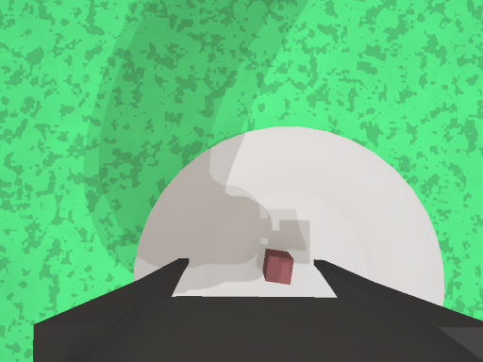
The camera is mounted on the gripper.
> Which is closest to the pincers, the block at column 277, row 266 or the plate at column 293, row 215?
block
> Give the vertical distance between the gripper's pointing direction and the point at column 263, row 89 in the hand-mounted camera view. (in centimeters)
up 14
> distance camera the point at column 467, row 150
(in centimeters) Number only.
18
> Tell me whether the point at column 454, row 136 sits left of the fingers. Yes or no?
no
